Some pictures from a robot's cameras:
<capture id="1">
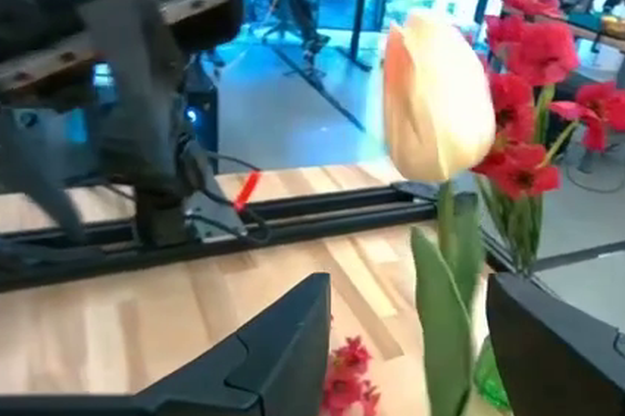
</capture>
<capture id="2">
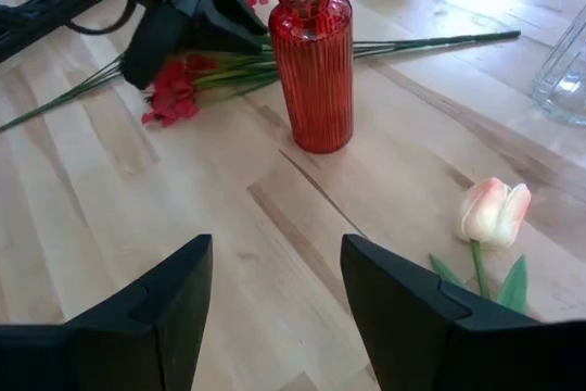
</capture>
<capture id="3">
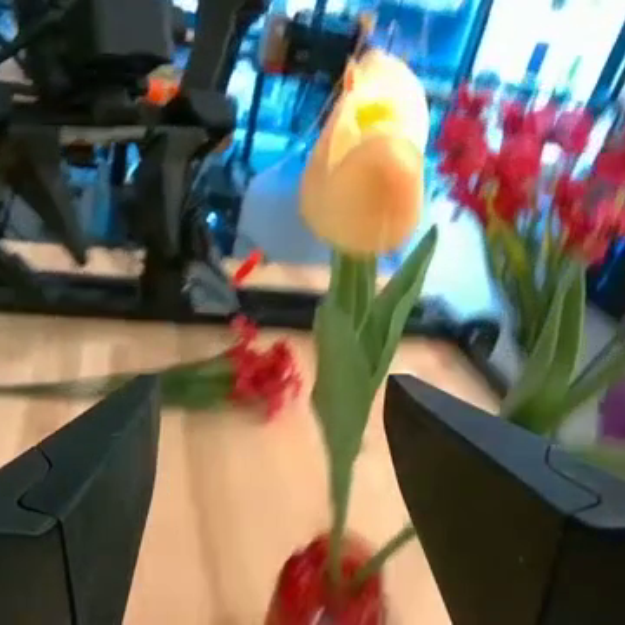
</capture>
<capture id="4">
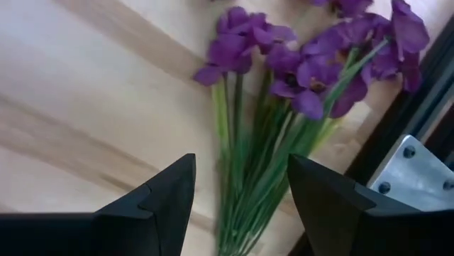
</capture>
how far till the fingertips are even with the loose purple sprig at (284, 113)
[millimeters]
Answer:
roughly 43 millimeters
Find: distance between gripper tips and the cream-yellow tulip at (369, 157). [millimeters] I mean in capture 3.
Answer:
roughly 61 millimeters
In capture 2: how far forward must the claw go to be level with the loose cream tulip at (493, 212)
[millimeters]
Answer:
roughly 95 millimeters
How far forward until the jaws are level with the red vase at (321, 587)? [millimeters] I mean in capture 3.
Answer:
roughly 89 millimeters
